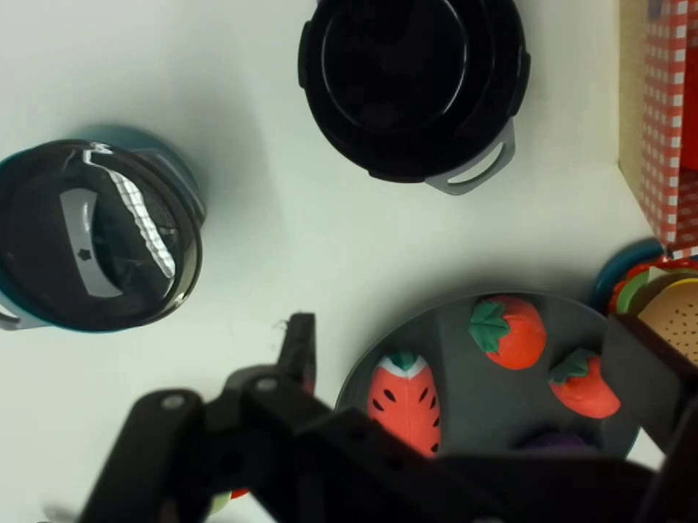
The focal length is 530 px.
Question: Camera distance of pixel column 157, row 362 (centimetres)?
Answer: About 42.7 centimetres.

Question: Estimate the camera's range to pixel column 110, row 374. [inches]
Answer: About 16.9 inches.

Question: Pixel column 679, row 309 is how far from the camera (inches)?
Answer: About 14.4 inches.

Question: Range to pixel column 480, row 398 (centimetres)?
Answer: About 44.9 centimetres.

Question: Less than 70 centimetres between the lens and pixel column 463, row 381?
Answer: Yes.

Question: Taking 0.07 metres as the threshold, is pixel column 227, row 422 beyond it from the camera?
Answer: Yes.

